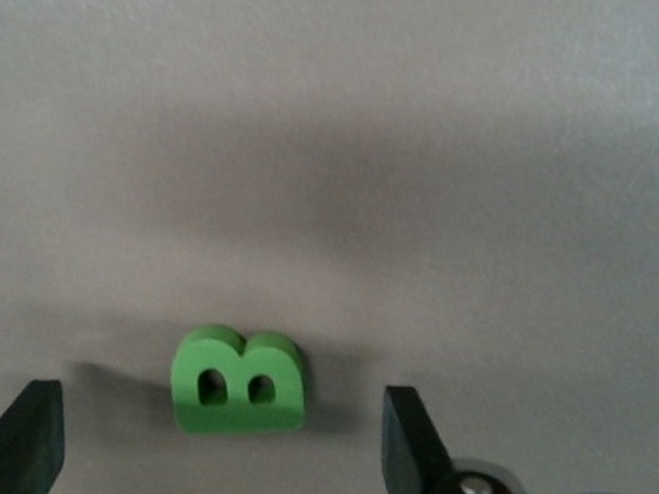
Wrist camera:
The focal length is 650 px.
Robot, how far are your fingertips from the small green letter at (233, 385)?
Around 18mm, I'd say.

